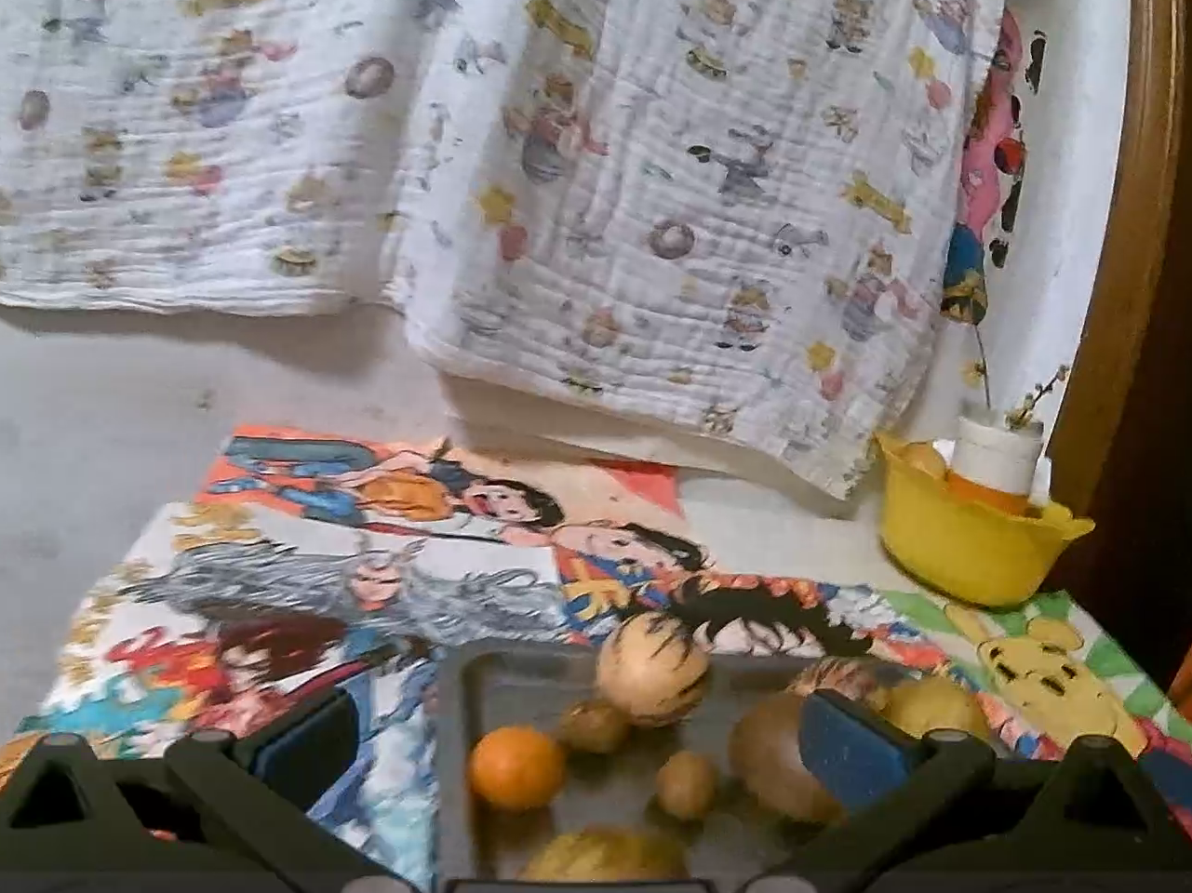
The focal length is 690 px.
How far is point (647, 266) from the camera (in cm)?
50.9
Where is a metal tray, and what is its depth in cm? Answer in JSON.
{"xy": [491, 686], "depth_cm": 32.3}
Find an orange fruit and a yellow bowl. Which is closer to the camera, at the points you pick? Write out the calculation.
Orange fruit: pixel (517, 769), depth: about 24.2 cm
Yellow bowl: pixel (983, 555), depth: about 49.4 cm
Compare the depths: 24.2 < 49.4
Closer: orange fruit
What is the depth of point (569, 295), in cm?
49.9
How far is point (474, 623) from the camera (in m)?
0.368
